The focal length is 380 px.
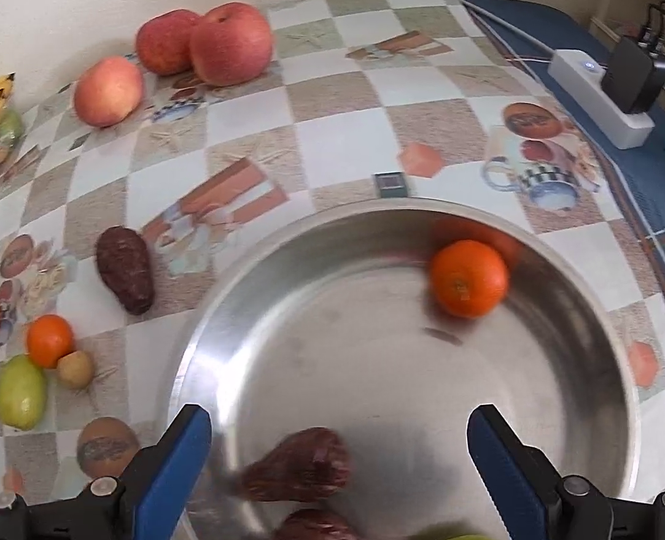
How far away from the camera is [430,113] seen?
262 millimetres

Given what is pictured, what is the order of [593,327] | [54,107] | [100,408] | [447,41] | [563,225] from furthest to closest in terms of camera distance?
[54,107]
[447,41]
[563,225]
[100,408]
[593,327]

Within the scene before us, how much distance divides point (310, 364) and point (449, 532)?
0.118 metres

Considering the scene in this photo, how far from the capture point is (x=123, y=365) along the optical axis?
0.205 meters

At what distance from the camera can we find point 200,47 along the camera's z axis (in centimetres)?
27.4

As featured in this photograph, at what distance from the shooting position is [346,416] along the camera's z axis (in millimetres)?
183

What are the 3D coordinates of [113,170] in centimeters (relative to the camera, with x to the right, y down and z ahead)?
(-18.3, -8.9, 27.3)

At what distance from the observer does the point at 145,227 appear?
0.802 feet

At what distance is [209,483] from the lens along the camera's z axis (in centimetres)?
15.7

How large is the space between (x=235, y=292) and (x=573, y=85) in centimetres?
35.6

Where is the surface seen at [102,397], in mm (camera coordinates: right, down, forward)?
(-146, 77, 196)

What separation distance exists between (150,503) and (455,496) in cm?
15.5

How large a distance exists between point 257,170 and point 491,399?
0.206 metres

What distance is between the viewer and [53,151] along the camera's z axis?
31.3cm

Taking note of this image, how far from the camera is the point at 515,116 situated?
25.6cm

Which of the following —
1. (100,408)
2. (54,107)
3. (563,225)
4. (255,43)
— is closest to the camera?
(100,408)

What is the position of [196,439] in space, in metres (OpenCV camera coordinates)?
(-0.040, 0.048, 0.096)

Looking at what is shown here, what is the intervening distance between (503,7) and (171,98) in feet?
1.402

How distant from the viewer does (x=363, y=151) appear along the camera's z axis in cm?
25.2

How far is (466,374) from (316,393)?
81 mm

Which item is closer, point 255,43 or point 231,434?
point 231,434

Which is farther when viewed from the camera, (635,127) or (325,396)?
(635,127)
